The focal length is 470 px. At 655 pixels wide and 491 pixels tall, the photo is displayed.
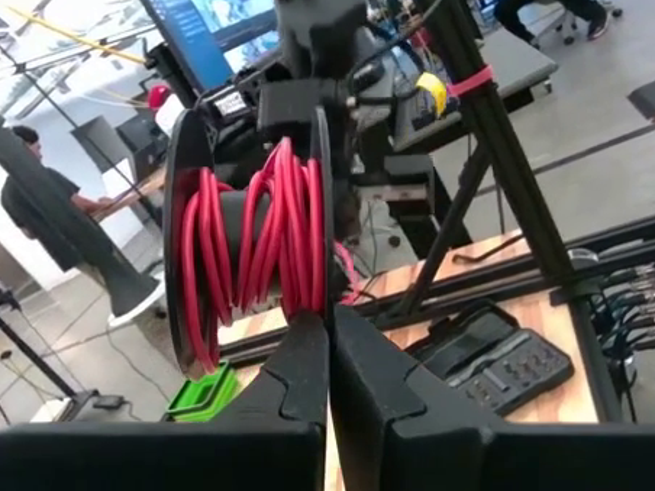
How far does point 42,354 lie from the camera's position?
3.06 m

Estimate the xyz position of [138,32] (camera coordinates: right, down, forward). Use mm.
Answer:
(-1891, -2130, 4526)

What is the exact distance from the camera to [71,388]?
296.6cm

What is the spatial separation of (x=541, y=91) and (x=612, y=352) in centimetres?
334.7

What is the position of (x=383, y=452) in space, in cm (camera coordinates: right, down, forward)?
(0.8, 2.9, 6.6)

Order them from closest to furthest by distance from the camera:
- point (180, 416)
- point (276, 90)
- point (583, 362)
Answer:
point (276, 90)
point (583, 362)
point (180, 416)

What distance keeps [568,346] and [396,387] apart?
61.0 cm

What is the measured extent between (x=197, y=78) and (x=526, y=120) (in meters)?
2.83

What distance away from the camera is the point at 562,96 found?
10.827ft

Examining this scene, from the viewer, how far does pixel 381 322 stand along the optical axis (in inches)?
31.81

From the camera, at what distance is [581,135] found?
2724 millimetres

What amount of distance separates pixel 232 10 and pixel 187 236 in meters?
1.23

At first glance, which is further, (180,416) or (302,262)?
(180,416)

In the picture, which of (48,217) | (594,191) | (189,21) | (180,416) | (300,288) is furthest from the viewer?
(594,191)

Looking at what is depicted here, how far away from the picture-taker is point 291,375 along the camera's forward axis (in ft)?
0.23

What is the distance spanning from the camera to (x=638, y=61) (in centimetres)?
314.0

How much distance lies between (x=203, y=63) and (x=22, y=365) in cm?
273.0

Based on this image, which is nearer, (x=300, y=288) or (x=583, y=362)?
(x=300, y=288)

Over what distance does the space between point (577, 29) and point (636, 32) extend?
2.012 feet

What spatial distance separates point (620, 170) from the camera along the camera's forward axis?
2.27 meters

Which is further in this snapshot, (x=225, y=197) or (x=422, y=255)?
(x=422, y=255)

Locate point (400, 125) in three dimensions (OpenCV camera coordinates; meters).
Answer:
(0.175, -0.292, 1.158)

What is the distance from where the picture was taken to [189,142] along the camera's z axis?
11.6 cm
